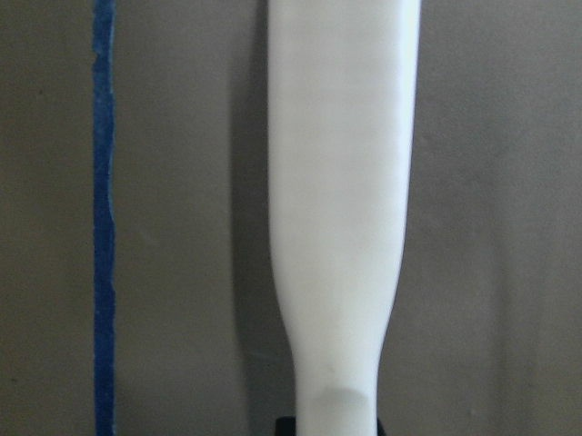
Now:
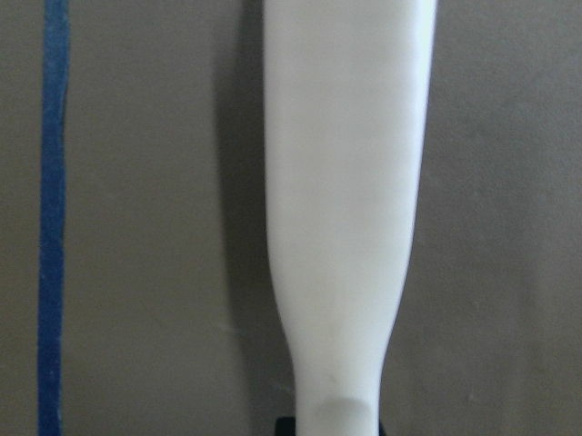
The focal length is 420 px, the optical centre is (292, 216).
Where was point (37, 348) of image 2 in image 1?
[94, 374]
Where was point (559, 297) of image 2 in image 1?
[550, 322]
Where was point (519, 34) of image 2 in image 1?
[509, 92]
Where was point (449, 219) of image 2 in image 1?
[450, 256]
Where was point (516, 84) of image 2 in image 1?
[507, 136]
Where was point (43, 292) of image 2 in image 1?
[97, 326]
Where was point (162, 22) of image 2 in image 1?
[193, 92]
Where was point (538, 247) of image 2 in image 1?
[530, 279]
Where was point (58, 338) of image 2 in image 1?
[112, 365]
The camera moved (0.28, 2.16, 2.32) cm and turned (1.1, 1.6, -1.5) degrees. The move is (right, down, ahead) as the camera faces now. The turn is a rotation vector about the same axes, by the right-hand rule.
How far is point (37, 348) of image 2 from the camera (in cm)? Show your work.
Match in image 1: (94, 374)
Lens distortion: small
With the camera's turn undone = (94, 374) rotated by (-1.1, -1.6, 1.5) degrees = (74, 380)
Parallax in x = 74 - 37 = 37 px
Pixels from centre = 74 - 292 = -218 px
Depth = (focal length * move right - pixels from centre * move ahead) / parallax = (420 * 0.28 - (-218) * 2.32) / 37 = (117.6 - (-505.76)) / 37 = 623.36 / 37 = 16.8 cm
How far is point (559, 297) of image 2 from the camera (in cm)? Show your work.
Match in image 1: (550, 322)
Lens distortion: small
With the camera's turn undone = (550, 322) rotated by (-1.1, -1.6, 1.5) degrees = (532, 335)
Parallax in y = 335 - 297 = 38 px
Pixels from centre = 335 - 216 = 119 px
Depth = (focal length * move down - pixels from centre * move ahead) / parallax = (420 * 2.16 - 119 * 2.32) / 38 = (907.2 - 276.08) / 38 = 631.12 / 38 = 16.6 cm
